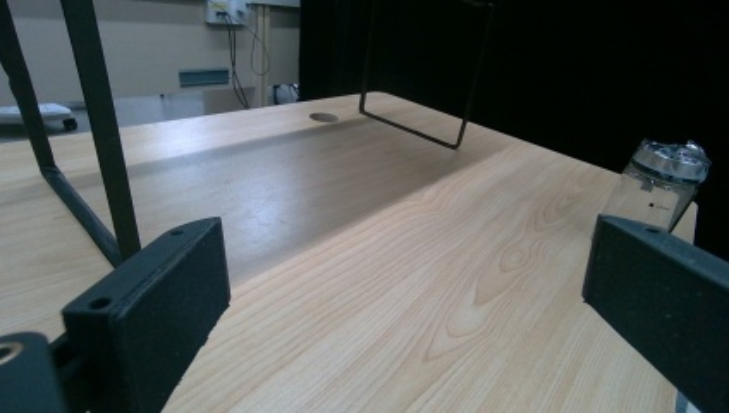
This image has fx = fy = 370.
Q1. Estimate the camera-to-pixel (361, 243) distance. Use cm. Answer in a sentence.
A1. Pixel (361, 243) sits 39.3 centimeters from the camera.

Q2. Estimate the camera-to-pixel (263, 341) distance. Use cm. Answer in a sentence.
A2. Pixel (263, 341) sits 26.9 centimeters from the camera.

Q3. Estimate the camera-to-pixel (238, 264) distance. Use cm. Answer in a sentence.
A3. Pixel (238, 264) sits 33.9 centimeters from the camera.

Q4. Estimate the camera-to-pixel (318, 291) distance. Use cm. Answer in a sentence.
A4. Pixel (318, 291) sits 32.1 centimeters from the camera.

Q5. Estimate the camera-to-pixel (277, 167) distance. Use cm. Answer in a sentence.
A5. Pixel (277, 167) sits 53.2 centimeters from the camera.

